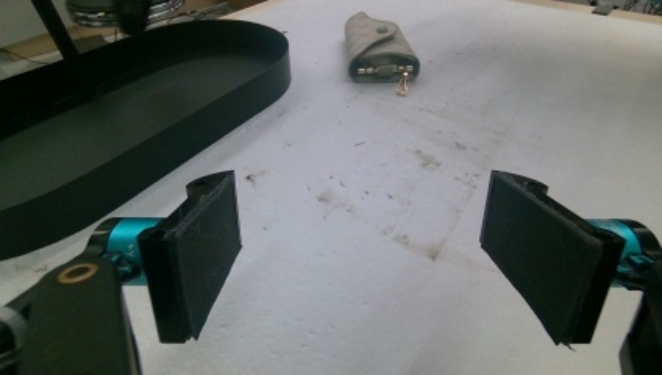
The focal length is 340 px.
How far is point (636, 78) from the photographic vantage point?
30.7cm

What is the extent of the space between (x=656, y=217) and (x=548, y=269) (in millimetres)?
175

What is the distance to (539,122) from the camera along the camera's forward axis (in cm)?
25.9

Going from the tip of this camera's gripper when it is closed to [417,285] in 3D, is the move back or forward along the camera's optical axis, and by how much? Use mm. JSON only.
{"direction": "forward", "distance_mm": 46}

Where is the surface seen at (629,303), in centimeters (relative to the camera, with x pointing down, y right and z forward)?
(5.2, 13.2, 14.8)

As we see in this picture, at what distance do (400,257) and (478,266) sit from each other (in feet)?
0.125

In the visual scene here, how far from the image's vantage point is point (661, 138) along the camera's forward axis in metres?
0.242

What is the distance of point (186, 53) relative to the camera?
340 mm

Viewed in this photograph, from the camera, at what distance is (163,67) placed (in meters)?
0.326

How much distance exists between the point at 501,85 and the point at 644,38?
22.5 centimetres

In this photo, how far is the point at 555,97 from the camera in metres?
0.286

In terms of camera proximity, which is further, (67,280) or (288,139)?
(288,139)

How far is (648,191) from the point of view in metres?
0.204

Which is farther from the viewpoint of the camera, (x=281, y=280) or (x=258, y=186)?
(x=258, y=186)

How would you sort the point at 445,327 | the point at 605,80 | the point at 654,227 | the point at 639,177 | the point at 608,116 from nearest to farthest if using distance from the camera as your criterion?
1. the point at 445,327
2. the point at 654,227
3. the point at 639,177
4. the point at 608,116
5. the point at 605,80

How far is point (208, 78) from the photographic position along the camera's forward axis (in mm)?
309

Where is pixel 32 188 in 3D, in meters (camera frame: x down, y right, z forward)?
(0.001, -0.186, 0.209)

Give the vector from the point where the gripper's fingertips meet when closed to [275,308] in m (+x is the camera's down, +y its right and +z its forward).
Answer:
(0.047, -0.034, 0.036)

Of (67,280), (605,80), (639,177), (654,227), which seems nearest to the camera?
(67,280)

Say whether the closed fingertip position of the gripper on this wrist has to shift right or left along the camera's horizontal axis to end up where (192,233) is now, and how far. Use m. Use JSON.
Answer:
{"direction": "left", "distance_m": 0.041}

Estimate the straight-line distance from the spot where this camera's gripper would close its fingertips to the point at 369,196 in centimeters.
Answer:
9.0

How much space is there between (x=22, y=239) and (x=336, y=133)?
190mm

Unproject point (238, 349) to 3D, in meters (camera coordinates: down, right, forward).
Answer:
(0.066, -0.037, 0.136)

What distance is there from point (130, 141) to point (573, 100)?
0.354m

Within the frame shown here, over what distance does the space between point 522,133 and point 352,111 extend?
0.421 ft

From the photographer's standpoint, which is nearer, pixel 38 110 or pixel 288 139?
pixel 288 139

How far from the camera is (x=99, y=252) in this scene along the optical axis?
0.076 metres
